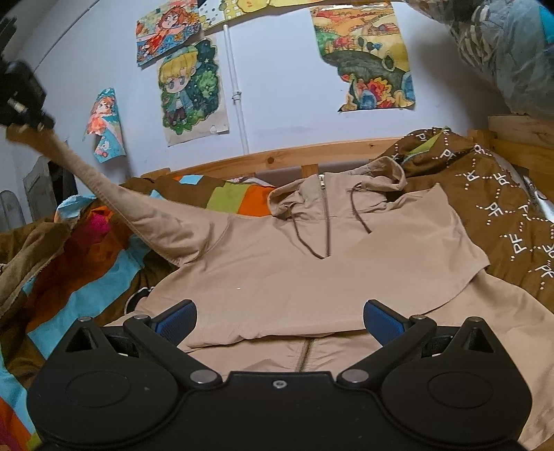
Question: Which one's nearer, the spot at pixel <256, 368> or the spot at pixel <226, 255>?
Answer: Looking at the spot at pixel <256, 368> and the spot at pixel <226, 255>, what sits nearer the lens is the spot at pixel <256, 368>.

Question: Which one's nearer, the spot at pixel <68, 264> or the spot at pixel <204, 154>?
Answer: Looking at the spot at pixel <68, 264> and the spot at pixel <204, 154>, what sits nearer the lens is the spot at pixel <68, 264>.

Question: Which one's nearer, the spot at pixel <197, 81> or the spot at pixel <490, 199>?
Answer: Looking at the spot at pixel <197, 81> and the spot at pixel <490, 199>, what sits nearer the lens is the spot at pixel <490, 199>.

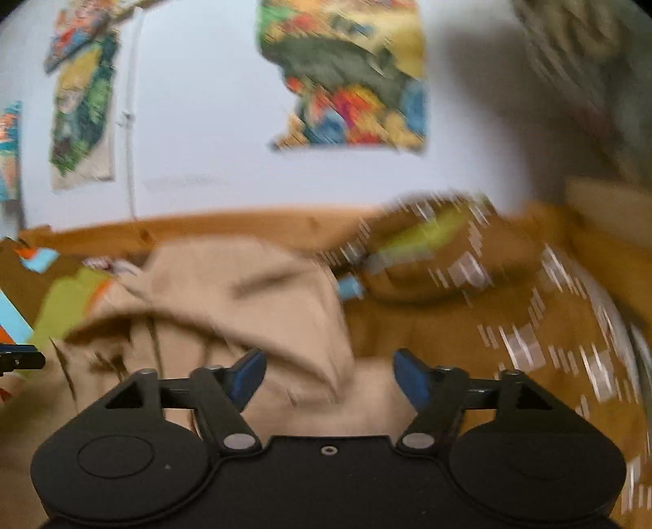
Question: Which one's nearer, the spot at pixel <181, 119> or the spot at pixel <93, 291>?
Answer: Looking at the spot at pixel <181, 119> and the spot at pixel <93, 291>, what sits nearer the lens is the spot at pixel <93, 291>.

Question: Which one's nearer, the spot at pixel <446, 417> or the spot at pixel <255, 173>?
Answer: Looking at the spot at pixel <446, 417> and the spot at pixel <255, 173>, what sits nearer the lens is the spot at pixel <446, 417>.

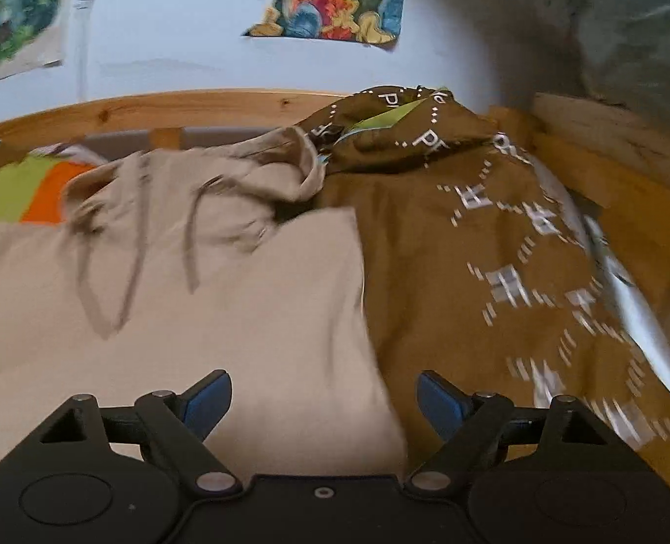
Question: Which one's nearer, the spot at pixel <571, 346> or the spot at pixel <381, 168>?
Answer: Looking at the spot at pixel <571, 346> and the spot at pixel <381, 168>, what sits nearer the lens is the spot at pixel <571, 346>.

Question: Which one's nearer, the spot at pixel <416, 541> or the spot at pixel <83, 167>?
Answer: Looking at the spot at pixel <416, 541> and the spot at pixel <83, 167>, what sits nearer the lens is the spot at pixel <416, 541>.

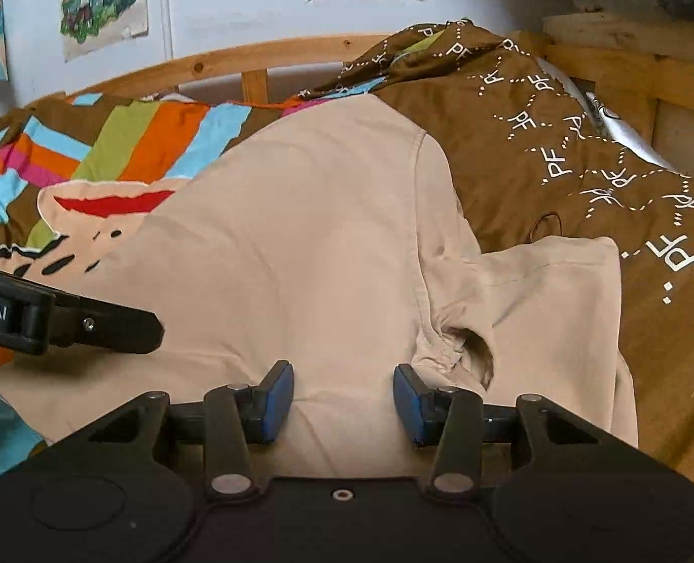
Question: Which one's nearer, the spot at pixel <476, 124> or the spot at pixel <205, 328>?
Answer: Looking at the spot at pixel <476, 124> and the spot at pixel <205, 328>, what sits nearer the lens is the spot at pixel <205, 328>.

Question: Which one's nearer, the spot at pixel <418, 534> or the spot at pixel <605, 68>?
Answer: Looking at the spot at pixel <418, 534> and the spot at pixel <605, 68>, what sits nearer the lens is the spot at pixel <418, 534>.

